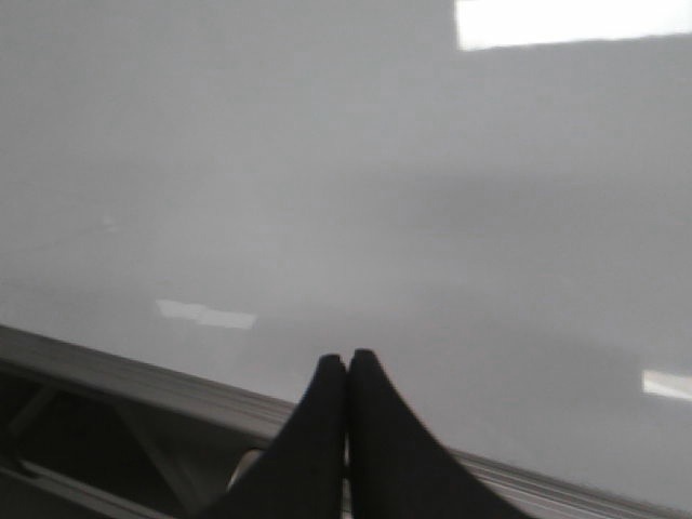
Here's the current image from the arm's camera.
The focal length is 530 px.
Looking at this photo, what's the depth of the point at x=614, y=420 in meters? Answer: approx. 0.221m
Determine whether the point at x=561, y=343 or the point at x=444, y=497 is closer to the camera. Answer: the point at x=444, y=497
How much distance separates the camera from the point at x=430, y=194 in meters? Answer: approx. 0.241m
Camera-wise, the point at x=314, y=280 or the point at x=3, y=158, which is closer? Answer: the point at x=314, y=280
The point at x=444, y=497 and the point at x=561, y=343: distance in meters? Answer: approx. 0.183m
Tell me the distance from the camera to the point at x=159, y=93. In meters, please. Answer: approx. 0.299m
